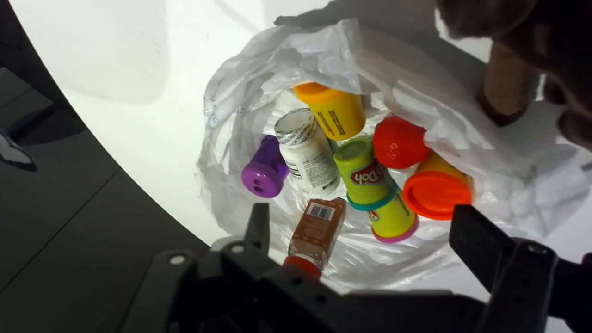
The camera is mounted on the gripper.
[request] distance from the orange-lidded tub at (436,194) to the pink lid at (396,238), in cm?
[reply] 9.0
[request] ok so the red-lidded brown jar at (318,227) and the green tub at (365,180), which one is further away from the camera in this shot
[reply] red-lidded brown jar
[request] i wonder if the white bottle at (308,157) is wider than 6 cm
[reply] no
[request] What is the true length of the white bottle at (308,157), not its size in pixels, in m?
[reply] 0.091
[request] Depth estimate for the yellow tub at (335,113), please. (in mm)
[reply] 257
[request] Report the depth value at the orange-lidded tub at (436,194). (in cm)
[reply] 26.7
